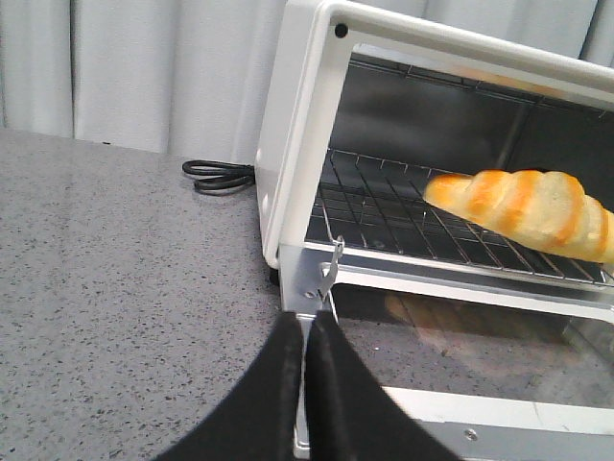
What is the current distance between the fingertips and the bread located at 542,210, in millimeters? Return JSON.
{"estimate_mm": 267}
